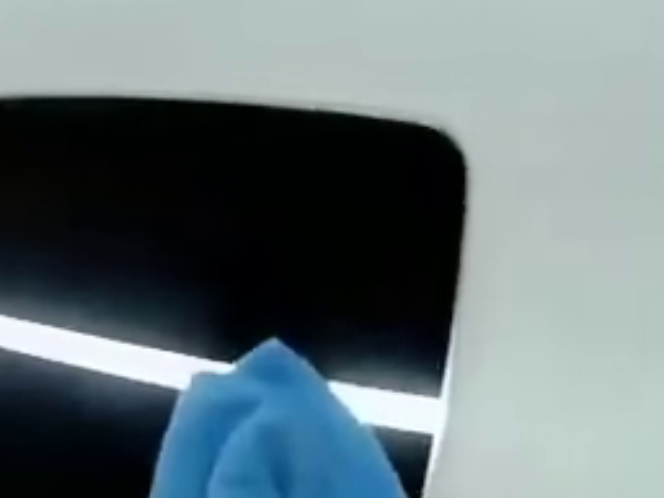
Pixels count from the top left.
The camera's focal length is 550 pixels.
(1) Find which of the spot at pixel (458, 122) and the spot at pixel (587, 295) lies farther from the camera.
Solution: The spot at pixel (458, 122)
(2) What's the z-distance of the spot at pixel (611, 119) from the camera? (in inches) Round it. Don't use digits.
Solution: Seven inches
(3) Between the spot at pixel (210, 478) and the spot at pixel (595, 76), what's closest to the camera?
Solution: The spot at pixel (210, 478)
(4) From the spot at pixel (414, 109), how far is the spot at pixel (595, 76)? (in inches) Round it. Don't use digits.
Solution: Three inches
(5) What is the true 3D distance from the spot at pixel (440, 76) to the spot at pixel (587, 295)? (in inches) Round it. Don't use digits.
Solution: Four inches
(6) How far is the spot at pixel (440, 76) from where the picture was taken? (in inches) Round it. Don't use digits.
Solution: Eight inches
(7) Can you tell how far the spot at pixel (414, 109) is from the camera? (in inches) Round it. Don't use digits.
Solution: Seven inches
